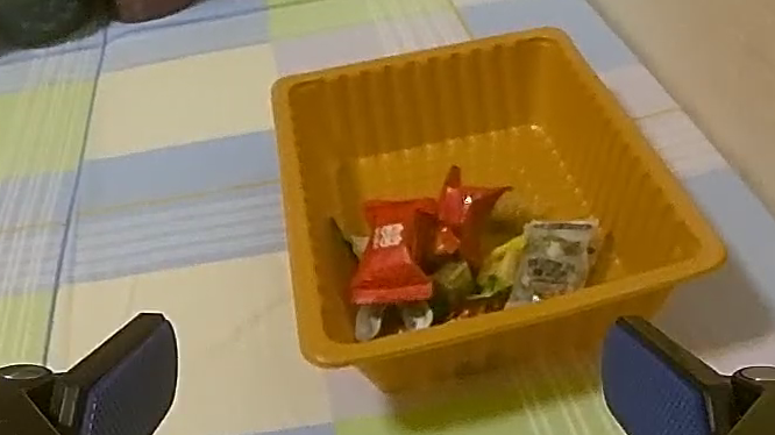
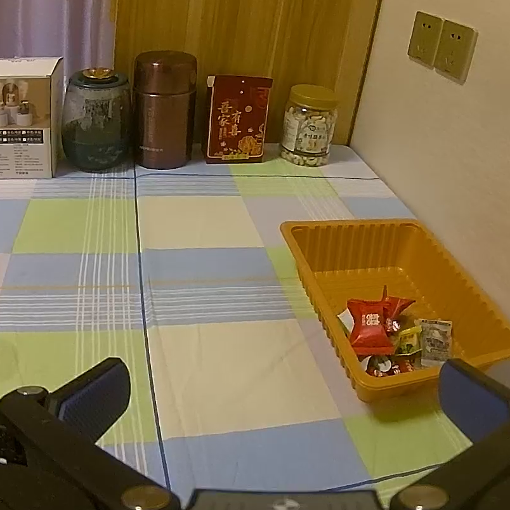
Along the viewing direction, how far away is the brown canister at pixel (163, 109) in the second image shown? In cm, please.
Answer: 77 cm
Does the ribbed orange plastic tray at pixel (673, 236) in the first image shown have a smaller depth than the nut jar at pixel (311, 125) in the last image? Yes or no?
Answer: yes
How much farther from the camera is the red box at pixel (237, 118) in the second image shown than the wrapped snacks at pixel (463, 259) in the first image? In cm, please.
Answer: 32 cm
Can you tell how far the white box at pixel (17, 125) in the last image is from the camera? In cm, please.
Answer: 66 cm
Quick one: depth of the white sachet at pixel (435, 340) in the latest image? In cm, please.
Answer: 51 cm
